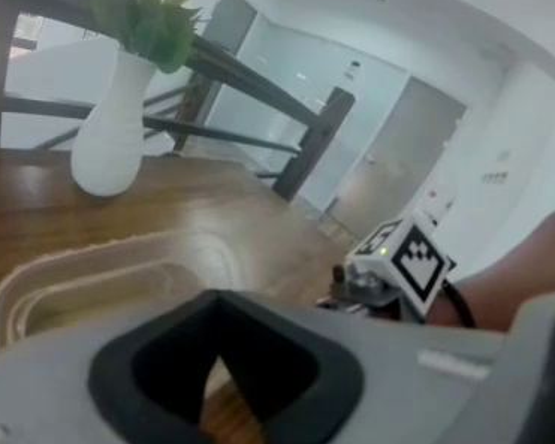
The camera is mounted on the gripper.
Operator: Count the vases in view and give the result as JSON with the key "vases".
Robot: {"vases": 1}
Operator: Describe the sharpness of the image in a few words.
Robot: Soft and somewhat blurry.
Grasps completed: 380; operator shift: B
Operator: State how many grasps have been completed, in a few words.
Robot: 380 grasps
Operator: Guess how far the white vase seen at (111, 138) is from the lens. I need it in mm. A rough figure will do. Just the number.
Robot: 214
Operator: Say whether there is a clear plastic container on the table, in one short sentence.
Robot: Yes, a clear plastic container is on the table.
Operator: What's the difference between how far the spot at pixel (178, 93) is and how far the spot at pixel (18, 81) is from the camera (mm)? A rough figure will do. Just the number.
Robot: 1295
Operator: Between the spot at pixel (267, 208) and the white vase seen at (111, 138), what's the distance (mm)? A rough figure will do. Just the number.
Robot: 403
